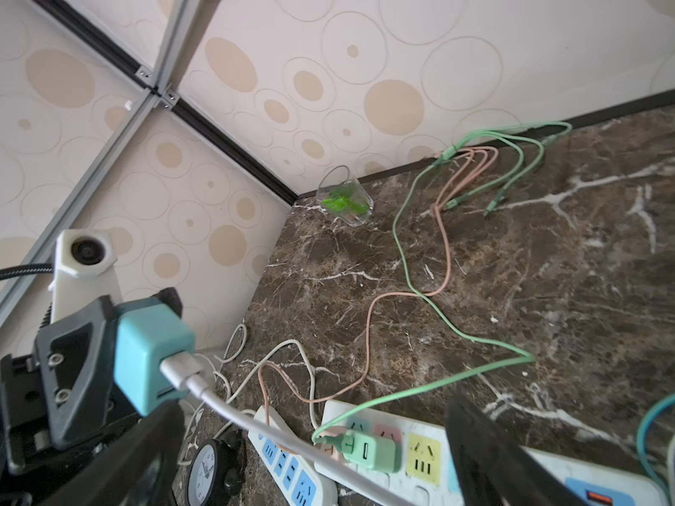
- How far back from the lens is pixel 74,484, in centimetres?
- Close to 5.6 centimetres.
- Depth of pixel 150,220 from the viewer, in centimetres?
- It's about 62.6 centimetres away.
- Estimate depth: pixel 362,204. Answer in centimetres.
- Pixel 362,204 sits about 53.8 centimetres away.
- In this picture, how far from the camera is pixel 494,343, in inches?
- I'd say 11.8 inches.
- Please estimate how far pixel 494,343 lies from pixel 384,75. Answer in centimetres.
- Roughly 38.4 centimetres.
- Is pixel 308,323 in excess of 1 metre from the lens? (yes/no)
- no
